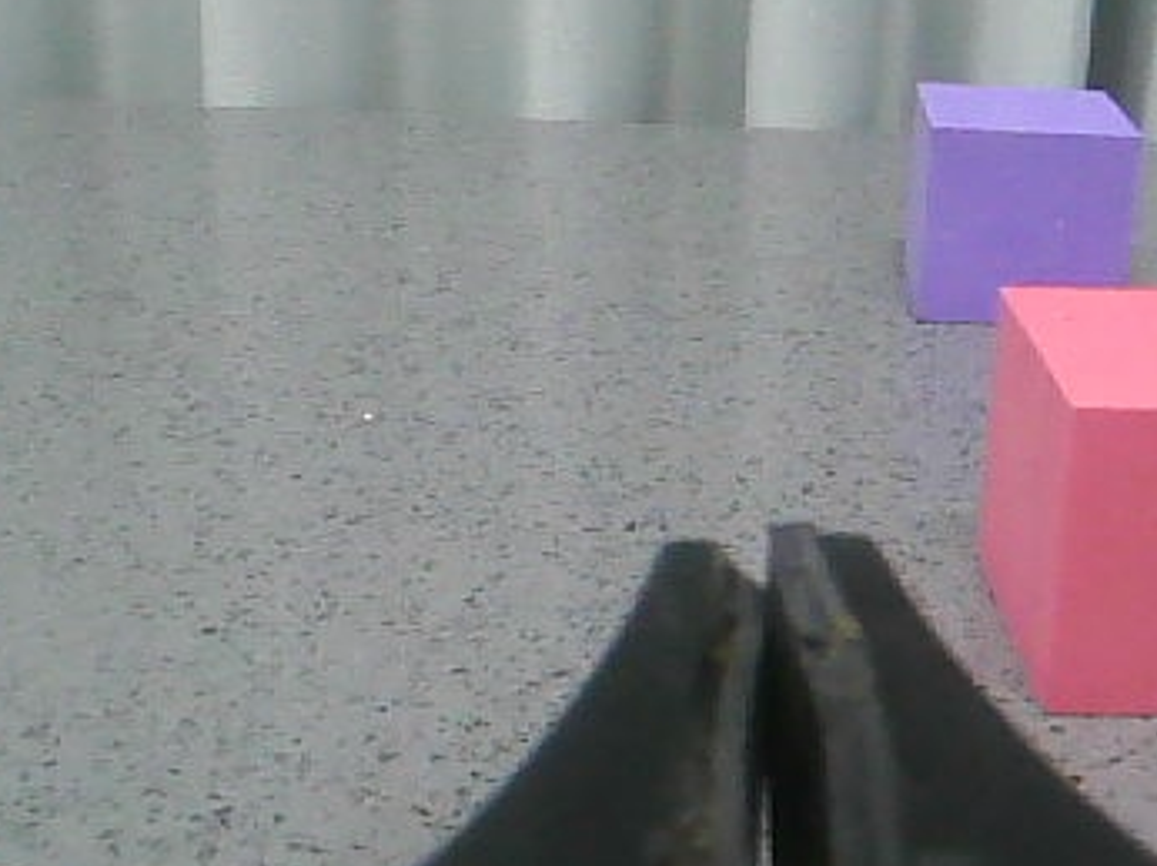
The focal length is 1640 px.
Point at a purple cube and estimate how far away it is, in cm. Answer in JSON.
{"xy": [1028, 178], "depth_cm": 47.3}
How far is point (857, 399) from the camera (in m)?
0.430
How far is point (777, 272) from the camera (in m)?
0.528
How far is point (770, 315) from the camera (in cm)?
48.7
